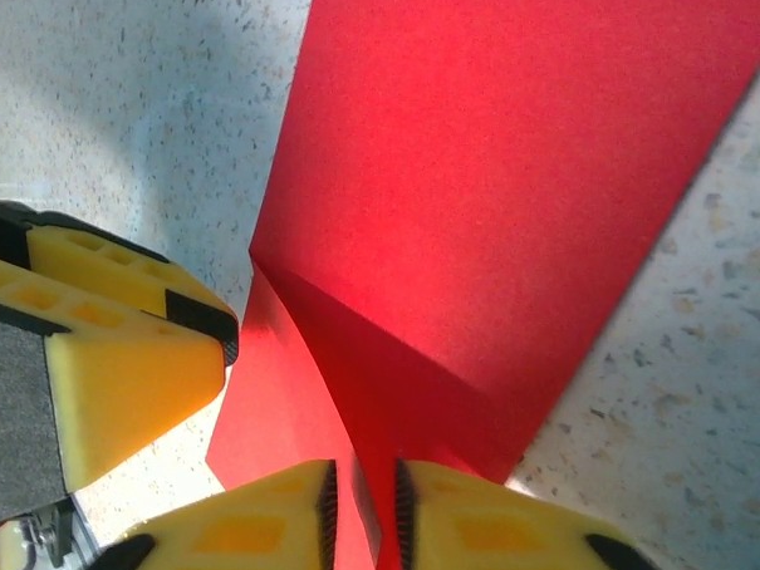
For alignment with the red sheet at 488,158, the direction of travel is right.
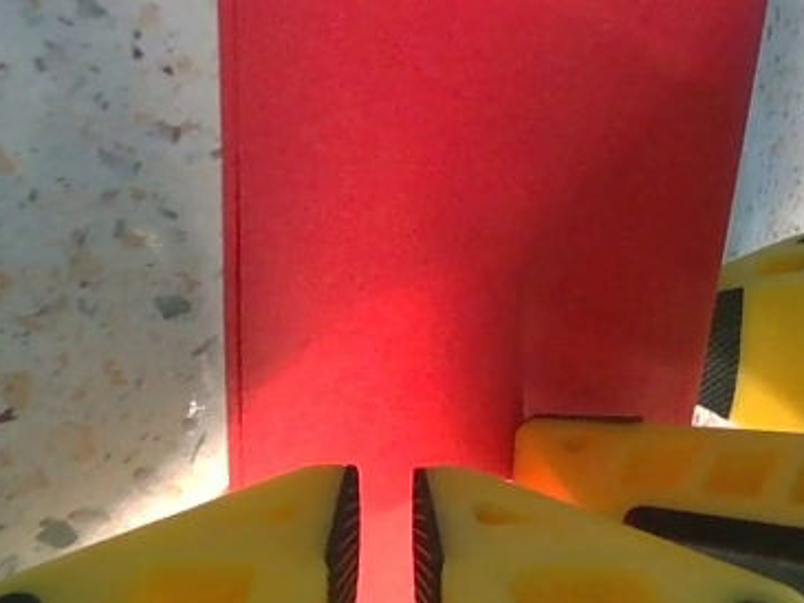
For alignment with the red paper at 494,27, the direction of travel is right.
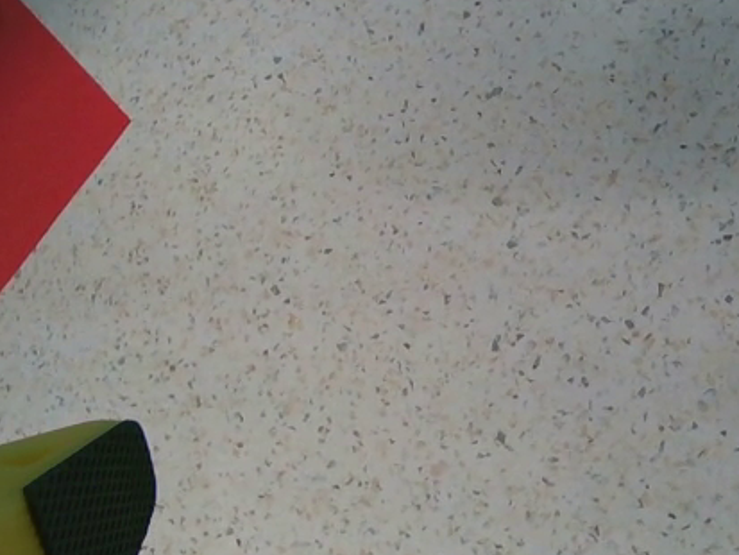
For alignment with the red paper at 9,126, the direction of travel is left.
